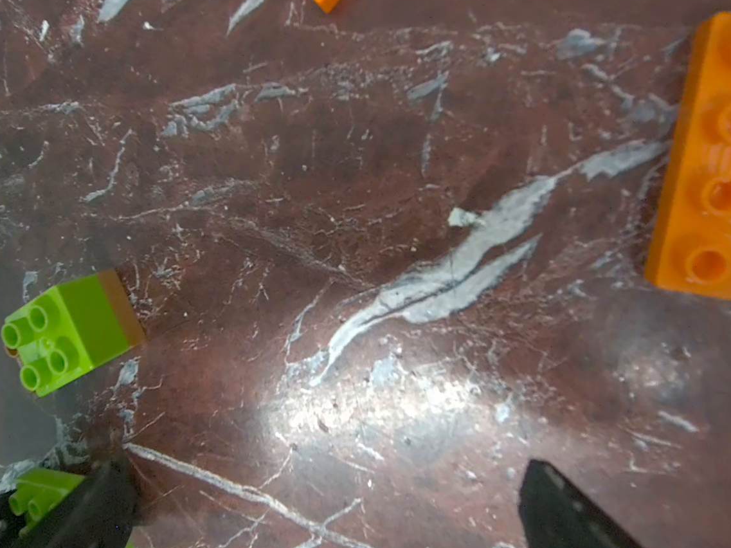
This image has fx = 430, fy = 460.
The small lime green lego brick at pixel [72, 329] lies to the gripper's left.
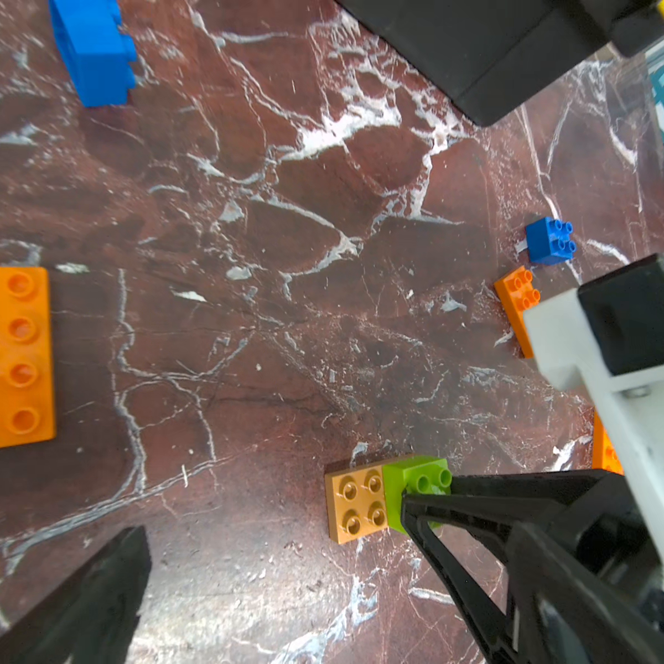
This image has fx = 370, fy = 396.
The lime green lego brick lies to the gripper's right.
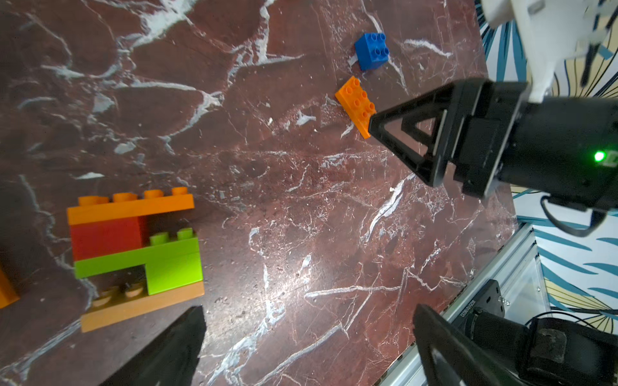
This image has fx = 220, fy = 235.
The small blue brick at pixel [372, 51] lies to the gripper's right.
